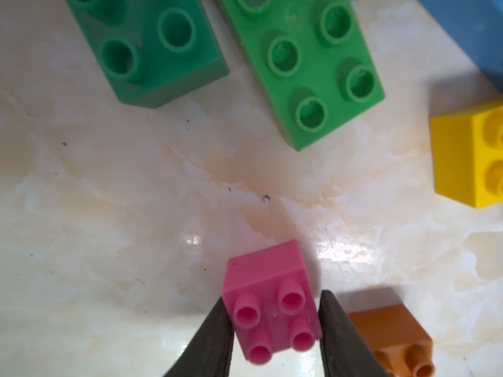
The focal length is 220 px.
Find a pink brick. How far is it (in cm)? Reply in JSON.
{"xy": [269, 300], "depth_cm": 7.6}
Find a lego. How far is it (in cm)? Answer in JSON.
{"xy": [301, 40], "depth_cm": 5.7}
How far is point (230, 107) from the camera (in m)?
0.078
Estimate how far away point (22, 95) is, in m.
0.071
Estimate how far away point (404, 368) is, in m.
0.085
